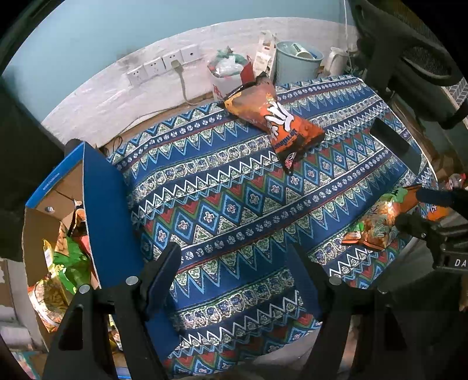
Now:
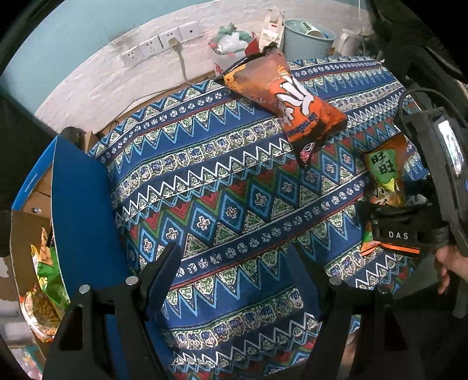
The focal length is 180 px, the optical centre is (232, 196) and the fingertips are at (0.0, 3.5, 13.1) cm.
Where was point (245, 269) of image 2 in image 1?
[243, 253]
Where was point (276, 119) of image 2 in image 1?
[265, 135]
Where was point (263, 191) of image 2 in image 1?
[256, 192]
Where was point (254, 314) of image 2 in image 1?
[252, 291]
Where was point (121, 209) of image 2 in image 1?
[137, 208]
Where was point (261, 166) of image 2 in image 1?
[254, 173]
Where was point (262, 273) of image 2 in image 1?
[257, 256]
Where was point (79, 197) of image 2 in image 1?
[103, 195]
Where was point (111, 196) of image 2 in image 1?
[127, 198]
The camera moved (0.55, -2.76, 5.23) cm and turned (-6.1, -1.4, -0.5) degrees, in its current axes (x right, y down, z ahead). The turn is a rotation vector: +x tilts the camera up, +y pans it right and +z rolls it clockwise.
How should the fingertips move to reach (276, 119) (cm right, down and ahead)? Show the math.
In image 1: (265, 135)
Lens distortion: small
Corrected for the turn = (265, 135) rotated by (6.1, 1.4, 0.5) degrees = (272, 113)
Disparity in y = 113 - 119 = -6 px, too small to triangulate
Depth by eye: about 23.4 cm
Right of the camera: about 6.1 cm
Down from the camera: about -11.1 cm
Offset = (right, down, depth) - fingertips = (6.1, -11.1, 23.4) - (0.0, 3.5, 13.1) = (6.1, -14.6, 10.3) cm
Would closing now pinch that exact spot? no
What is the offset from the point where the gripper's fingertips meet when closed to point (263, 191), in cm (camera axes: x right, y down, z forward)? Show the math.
In image 1: (256, 192)
Lens distortion: small
Corrected for the turn = (256, 192) rotated by (6.1, 1.4, 0.5) degrees = (261, 173)
Disparity in y = 173 - 191 = -18 px
Pixels from centre = 173 - 196 = -23 px
Depth = (focal length * move down - pixels from centre * move ahead) / disparity = (180 * (-2.76) - (-23) * 5.23) / (-18) = (-496.8 - (-120.29)) / (-18) = -376.51 / (-18) = 20.9 cm
Right of the camera: about 3.5 cm
Down from the camera: about -0.7 cm
Offset = (right, down, depth) - fingertips = (3.5, -0.7, 20.9) - (0.0, 3.5, 13.1) = (3.5, -4.2, 7.8) cm
Would closing now pinch that exact spot? no
